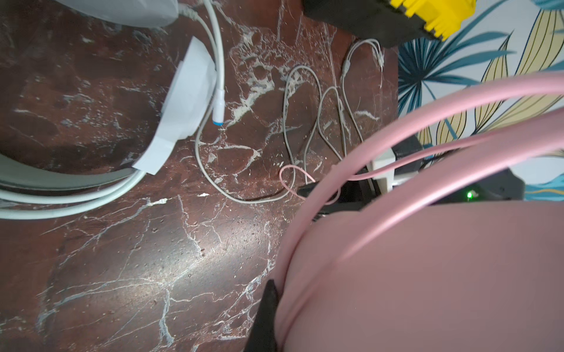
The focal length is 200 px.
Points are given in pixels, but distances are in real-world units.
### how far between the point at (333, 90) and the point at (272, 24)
178 millimeters

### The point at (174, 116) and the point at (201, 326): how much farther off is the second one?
122 millimeters

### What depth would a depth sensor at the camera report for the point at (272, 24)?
320 millimeters

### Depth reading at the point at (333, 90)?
430 millimeters

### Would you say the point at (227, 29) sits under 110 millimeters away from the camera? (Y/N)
N

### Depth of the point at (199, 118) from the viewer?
187 millimeters

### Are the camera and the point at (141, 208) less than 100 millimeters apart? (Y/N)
N

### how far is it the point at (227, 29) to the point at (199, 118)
167 millimeters

